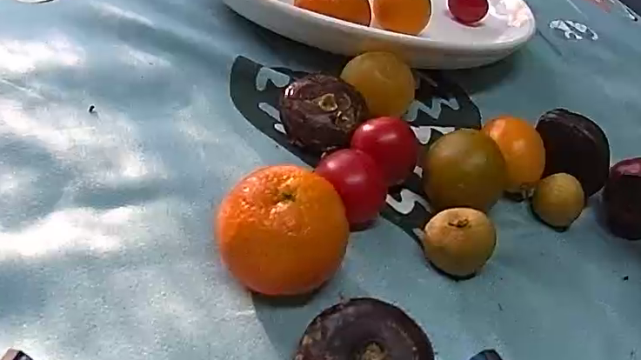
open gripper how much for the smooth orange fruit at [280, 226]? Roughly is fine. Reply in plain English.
The span of the smooth orange fruit at [280, 226] from edge to edge is 45 mm.
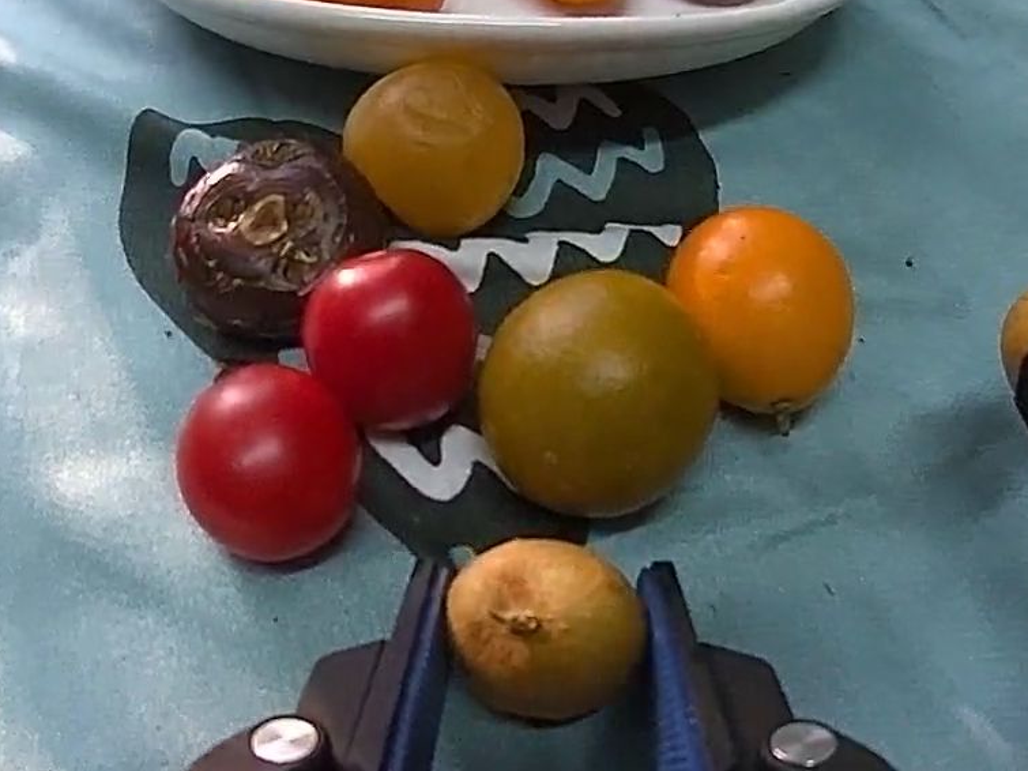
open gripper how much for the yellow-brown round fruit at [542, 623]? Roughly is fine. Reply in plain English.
The span of the yellow-brown round fruit at [542, 623] from edge to edge is 25 mm.
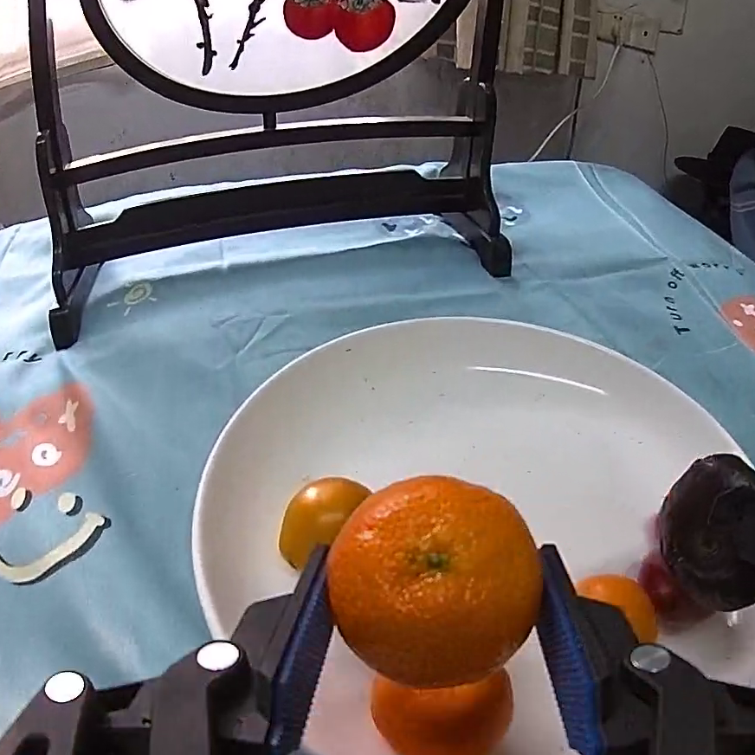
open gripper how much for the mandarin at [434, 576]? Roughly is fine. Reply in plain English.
The span of the mandarin at [434, 576] from edge to edge is 42 mm.
